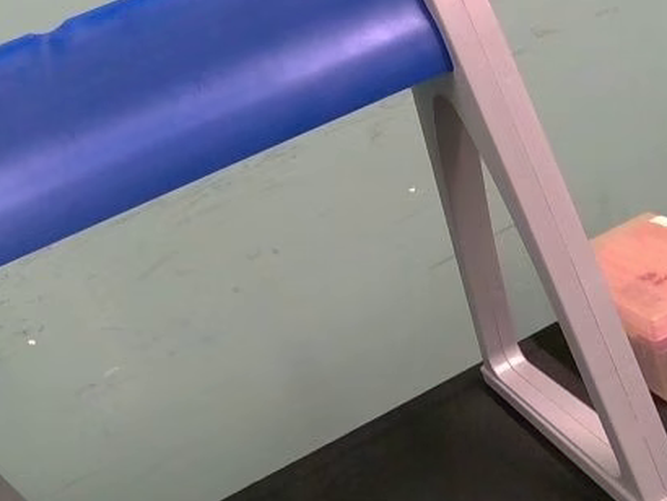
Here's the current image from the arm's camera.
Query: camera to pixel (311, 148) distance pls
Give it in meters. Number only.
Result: 0.619
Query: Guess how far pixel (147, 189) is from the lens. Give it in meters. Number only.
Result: 0.218
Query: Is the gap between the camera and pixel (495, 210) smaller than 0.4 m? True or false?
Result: false
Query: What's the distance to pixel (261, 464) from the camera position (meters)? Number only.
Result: 0.702
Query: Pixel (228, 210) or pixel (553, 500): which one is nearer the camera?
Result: pixel (553, 500)
